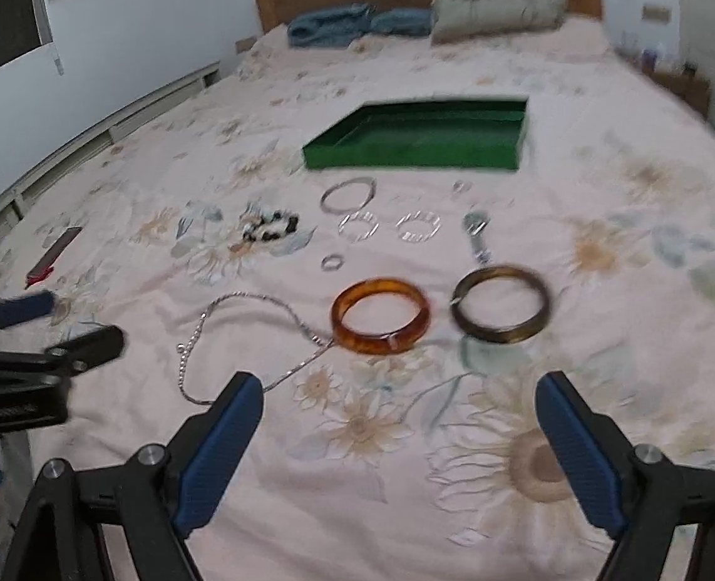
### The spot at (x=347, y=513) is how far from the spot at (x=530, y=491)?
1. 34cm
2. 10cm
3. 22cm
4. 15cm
2

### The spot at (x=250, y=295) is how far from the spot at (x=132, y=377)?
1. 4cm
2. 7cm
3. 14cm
3

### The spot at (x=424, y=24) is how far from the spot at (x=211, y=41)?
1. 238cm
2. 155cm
2

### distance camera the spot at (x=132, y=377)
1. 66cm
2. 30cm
2

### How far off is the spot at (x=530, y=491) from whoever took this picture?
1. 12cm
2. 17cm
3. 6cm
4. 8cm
2

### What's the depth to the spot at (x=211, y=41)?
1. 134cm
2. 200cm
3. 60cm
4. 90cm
2

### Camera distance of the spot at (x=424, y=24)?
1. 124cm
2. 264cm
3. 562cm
1

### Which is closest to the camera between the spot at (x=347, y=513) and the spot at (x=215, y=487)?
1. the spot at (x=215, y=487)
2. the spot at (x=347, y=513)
1

